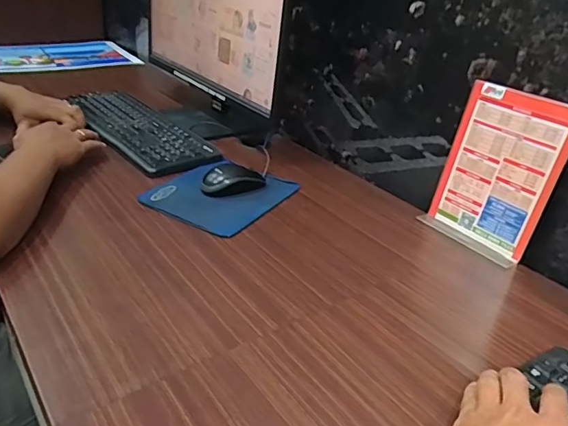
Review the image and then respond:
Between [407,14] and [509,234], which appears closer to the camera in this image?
[509,234]

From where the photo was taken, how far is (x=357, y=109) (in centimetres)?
90.8

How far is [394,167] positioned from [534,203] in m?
0.253

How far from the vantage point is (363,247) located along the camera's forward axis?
722 millimetres

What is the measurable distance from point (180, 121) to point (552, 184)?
0.694m

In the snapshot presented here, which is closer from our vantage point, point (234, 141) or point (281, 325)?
point (281, 325)

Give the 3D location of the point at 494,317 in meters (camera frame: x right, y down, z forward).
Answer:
(0.249, 0.124, 0.604)

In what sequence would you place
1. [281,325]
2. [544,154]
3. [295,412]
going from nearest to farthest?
[295,412] → [281,325] → [544,154]

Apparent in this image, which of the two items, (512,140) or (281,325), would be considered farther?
(512,140)

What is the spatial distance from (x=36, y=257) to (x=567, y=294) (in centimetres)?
66.7

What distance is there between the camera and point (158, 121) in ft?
3.257

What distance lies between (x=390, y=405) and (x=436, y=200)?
0.396 metres

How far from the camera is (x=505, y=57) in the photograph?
0.676m

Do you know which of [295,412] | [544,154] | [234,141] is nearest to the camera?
[295,412]

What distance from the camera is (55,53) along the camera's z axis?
60.32 inches

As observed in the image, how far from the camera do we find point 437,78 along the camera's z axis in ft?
2.496

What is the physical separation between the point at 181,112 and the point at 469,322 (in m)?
0.728

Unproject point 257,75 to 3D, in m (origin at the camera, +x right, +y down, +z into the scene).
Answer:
(-0.047, -0.239, 0.866)

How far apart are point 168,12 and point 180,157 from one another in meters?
0.398

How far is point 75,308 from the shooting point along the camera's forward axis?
51.8 centimetres

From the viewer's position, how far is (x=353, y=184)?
903 mm

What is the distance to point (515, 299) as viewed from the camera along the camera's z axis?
2.075 feet

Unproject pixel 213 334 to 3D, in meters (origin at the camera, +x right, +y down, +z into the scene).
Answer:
(-0.074, 0.127, 0.514)
